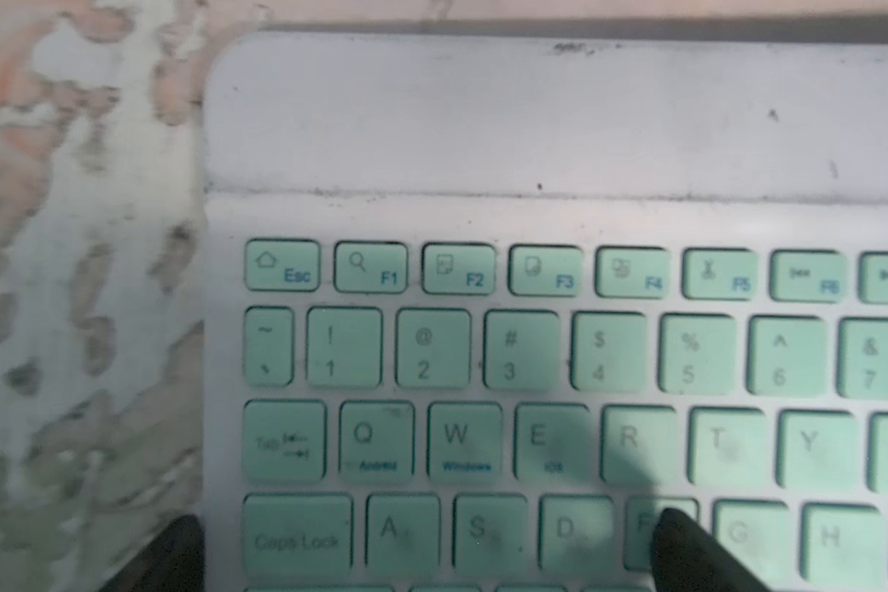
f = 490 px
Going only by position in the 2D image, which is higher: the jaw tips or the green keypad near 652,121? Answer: The green keypad near 652,121
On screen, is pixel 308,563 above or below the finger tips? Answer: Below
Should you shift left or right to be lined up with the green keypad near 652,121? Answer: Right
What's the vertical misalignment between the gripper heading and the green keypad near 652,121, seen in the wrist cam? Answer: Up 6.3 centimetres
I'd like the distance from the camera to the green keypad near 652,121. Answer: 9.2 centimetres
